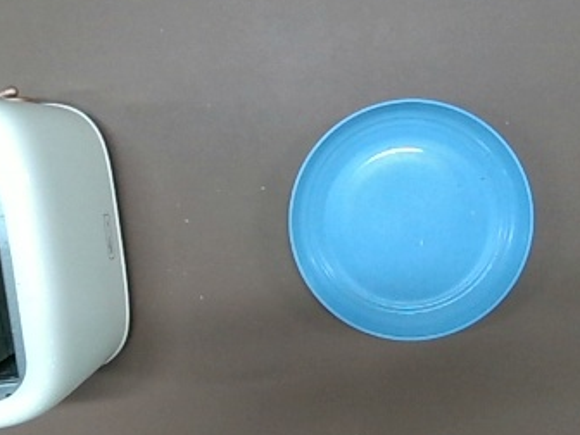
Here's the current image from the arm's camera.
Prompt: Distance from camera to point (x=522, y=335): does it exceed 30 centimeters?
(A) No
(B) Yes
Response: B

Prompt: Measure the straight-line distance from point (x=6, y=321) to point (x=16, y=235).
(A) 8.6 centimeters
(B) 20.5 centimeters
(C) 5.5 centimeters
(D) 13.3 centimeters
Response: A

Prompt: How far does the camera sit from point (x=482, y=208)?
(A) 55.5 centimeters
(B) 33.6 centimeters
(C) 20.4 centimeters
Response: A

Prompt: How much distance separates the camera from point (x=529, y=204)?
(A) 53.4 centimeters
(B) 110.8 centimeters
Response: A

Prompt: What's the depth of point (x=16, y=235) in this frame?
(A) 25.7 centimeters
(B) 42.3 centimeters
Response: B

